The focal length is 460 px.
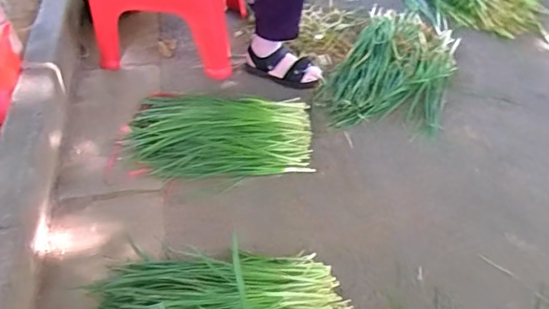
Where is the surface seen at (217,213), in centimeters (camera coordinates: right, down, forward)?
(-13.1, 13.4, 104.8)

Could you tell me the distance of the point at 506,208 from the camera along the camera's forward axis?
107.2 centimetres

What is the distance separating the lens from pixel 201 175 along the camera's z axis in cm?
111.7

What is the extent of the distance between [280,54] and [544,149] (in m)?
0.717

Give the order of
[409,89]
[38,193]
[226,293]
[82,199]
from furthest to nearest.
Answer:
[409,89] → [82,199] → [38,193] → [226,293]

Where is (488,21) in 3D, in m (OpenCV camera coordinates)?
(0.688, -0.430, 1.535)

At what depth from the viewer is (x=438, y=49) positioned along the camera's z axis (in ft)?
4.670

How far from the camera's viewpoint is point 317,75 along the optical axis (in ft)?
4.338

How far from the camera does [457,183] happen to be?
110.6 cm

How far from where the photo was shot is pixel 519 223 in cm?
105.3

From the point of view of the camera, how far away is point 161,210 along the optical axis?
1.062m

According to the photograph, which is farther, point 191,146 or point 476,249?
point 191,146

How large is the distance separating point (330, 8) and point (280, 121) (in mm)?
637

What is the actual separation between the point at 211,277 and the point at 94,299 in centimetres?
24.7

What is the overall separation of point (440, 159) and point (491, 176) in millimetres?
118

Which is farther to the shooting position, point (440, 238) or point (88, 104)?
point (88, 104)

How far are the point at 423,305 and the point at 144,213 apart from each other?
0.622 m

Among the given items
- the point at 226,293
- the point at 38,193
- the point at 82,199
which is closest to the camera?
the point at 226,293

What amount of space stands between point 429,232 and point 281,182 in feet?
1.134

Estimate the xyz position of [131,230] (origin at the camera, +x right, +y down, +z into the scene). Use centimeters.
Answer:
(-32.2, 16.9, 102.6)

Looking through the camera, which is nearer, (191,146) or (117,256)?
(117,256)

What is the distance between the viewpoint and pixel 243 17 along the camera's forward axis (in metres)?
1.562

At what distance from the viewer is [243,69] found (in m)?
1.363
